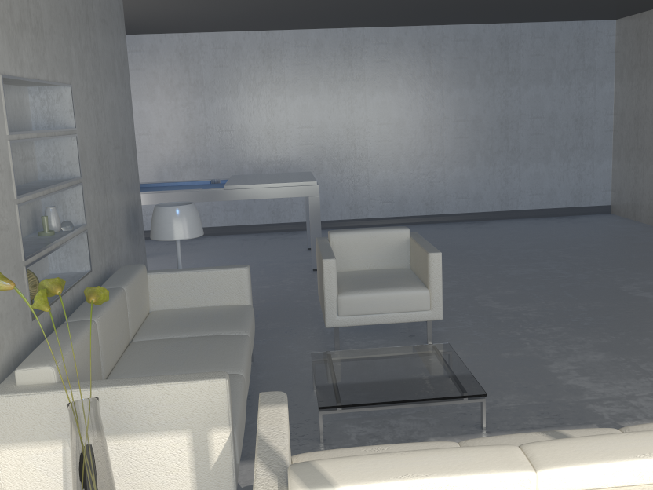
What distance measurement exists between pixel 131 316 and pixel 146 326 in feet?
0.64

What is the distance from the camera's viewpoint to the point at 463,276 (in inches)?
242

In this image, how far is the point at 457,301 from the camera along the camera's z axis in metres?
5.36

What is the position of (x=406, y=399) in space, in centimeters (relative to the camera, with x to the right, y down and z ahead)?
(36, 70, 314)

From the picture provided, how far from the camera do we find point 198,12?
688 centimetres

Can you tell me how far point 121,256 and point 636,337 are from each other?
131 inches

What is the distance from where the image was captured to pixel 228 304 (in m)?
4.20

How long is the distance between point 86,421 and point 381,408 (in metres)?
1.46

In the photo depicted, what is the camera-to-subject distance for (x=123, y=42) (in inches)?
194

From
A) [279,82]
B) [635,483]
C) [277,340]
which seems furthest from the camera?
[279,82]

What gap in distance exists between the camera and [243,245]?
8154 millimetres

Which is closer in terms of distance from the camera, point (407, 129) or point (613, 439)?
point (613, 439)

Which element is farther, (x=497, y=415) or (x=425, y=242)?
(x=425, y=242)

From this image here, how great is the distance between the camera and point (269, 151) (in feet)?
28.8

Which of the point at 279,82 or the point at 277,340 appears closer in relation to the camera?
the point at 277,340

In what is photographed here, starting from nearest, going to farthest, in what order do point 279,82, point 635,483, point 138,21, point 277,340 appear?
point 635,483 < point 277,340 < point 138,21 < point 279,82

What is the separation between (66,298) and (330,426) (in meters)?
1.40

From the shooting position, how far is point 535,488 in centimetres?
160

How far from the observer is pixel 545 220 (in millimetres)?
8932

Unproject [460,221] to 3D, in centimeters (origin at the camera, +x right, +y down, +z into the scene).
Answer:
(176, -30, 910)

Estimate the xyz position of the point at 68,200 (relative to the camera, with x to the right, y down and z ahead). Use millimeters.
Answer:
(-1361, -235, 3715)

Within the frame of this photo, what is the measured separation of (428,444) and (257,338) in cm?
253

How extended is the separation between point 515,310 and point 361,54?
15.3ft
